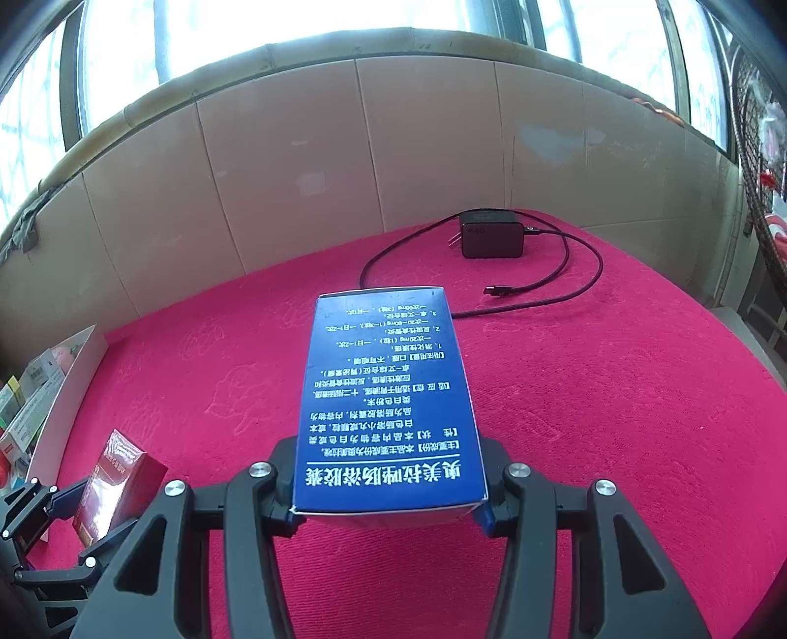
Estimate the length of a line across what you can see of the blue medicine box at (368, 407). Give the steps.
Real size ≈ 4.9 cm
Opposite edges: (301, 409), (471, 405)
Size in pixels = √((471 - 301)² + (409 - 405)²) = 170 px
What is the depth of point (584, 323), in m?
0.209
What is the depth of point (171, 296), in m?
0.353
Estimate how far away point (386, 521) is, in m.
0.073
